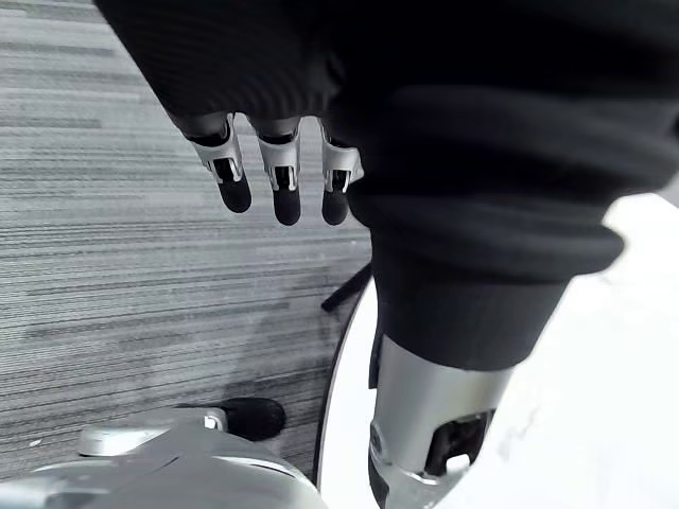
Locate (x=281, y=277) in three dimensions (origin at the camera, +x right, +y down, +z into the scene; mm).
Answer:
(-140, 26, 670)

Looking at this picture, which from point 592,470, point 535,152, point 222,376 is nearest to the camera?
point 535,152

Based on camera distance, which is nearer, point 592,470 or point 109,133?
point 592,470

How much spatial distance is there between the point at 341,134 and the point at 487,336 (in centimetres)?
5.2

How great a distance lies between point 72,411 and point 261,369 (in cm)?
29.4

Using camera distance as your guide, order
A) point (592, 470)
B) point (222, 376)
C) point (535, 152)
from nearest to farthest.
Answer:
point (535, 152)
point (592, 470)
point (222, 376)

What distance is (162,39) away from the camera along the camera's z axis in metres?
0.063

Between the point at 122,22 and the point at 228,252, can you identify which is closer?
the point at 122,22

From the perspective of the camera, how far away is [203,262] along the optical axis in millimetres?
636

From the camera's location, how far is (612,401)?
0.317 metres

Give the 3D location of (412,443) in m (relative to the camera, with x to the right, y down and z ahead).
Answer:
(0.015, 0.043, 0.077)

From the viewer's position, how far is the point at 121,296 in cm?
57.9

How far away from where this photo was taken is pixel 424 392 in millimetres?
71

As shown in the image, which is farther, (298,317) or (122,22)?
(298,317)

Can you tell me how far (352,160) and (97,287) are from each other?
623mm

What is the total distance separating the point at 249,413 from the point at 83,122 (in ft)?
2.227

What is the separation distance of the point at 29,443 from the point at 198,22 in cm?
70.3

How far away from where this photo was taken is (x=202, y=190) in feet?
2.244

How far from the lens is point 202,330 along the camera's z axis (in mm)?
597

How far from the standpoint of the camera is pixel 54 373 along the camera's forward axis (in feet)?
1.700

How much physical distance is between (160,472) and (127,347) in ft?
1.693

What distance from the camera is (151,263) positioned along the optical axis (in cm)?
61.1

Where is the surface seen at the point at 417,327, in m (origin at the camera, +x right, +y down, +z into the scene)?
(0.015, 0.013, 0.068)
